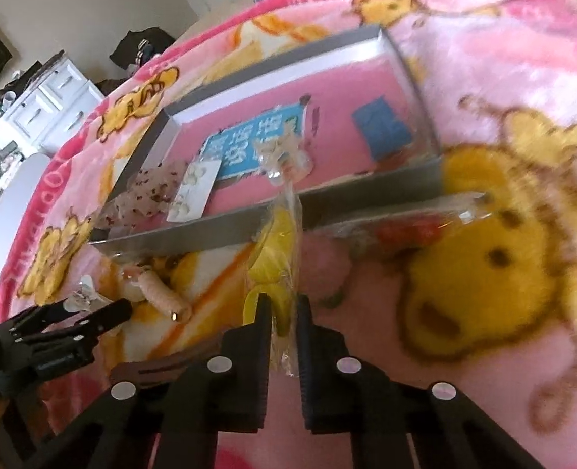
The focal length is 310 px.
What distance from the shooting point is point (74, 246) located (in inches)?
14.09

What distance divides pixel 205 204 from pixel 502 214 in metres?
0.219

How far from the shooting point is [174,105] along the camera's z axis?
0.375 meters

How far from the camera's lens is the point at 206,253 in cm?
23.1

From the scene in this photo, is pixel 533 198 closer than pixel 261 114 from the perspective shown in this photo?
Yes

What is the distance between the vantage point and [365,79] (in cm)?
27.2

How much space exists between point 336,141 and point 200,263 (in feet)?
0.465

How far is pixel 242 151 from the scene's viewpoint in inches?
11.19

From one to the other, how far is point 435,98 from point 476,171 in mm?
87

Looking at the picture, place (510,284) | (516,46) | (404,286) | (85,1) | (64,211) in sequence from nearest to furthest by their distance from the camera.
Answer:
(510,284)
(404,286)
(516,46)
(64,211)
(85,1)

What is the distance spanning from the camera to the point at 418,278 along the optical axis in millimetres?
151

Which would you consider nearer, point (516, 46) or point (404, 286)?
point (404, 286)

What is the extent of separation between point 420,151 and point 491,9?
30.9 centimetres

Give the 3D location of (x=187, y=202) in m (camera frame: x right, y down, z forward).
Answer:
(-0.088, -0.028, 0.260)

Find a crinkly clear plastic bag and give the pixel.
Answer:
(280, 245)

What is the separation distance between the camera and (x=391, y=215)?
0.147 meters

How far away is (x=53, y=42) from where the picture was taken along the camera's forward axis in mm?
1289

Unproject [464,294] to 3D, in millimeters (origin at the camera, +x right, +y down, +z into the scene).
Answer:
(86, 30, 133)
